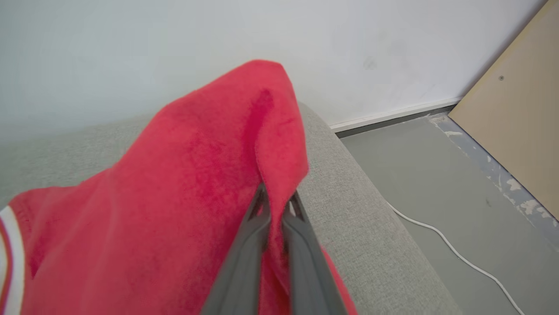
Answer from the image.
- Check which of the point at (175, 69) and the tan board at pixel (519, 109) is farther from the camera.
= tan board at pixel (519, 109)
